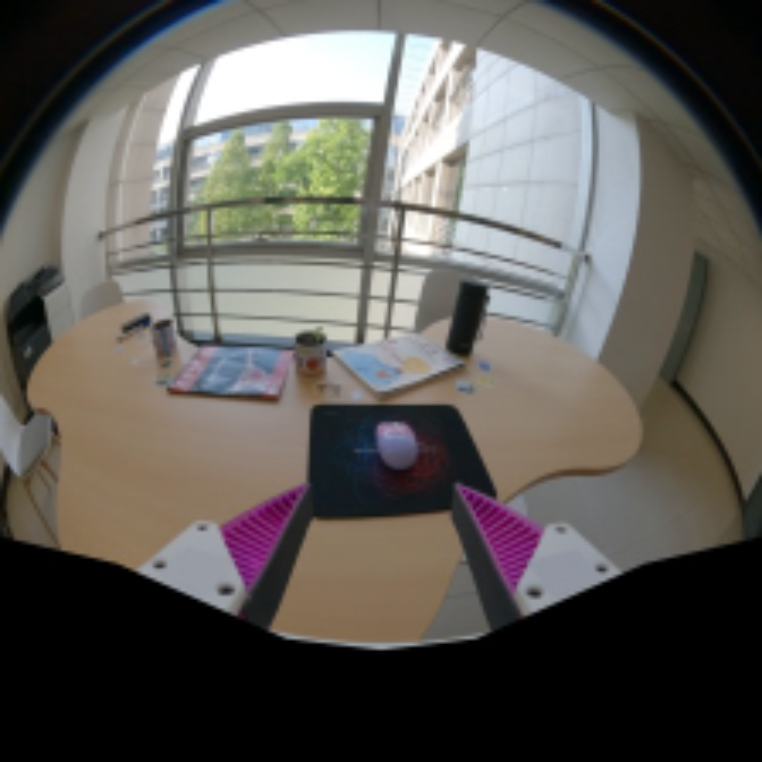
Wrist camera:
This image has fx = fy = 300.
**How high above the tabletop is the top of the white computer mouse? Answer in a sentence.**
The top of the white computer mouse is 4.4 centimeters above the tabletop.

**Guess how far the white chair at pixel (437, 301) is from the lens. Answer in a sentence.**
The white chair at pixel (437, 301) has a depth from the camera of 148.5 centimeters.

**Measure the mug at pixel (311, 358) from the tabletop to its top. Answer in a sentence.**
The mug at pixel (311, 358) rises 8.5 centimeters from the tabletop.

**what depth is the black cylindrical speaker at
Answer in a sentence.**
The z-distance from the camera to the black cylindrical speaker is 74.0 centimeters.

